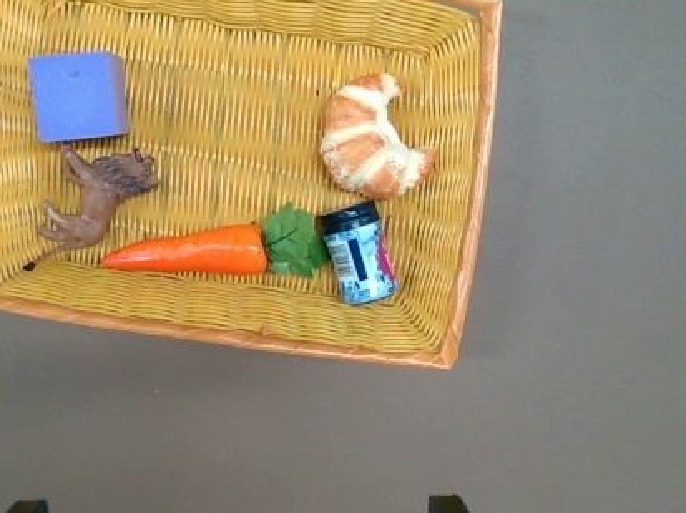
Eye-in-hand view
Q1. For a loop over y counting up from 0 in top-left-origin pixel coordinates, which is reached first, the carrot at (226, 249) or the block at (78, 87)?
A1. the block

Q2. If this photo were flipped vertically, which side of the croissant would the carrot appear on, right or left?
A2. left

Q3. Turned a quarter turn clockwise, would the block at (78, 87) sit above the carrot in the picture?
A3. yes

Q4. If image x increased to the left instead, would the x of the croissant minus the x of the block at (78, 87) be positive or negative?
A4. negative

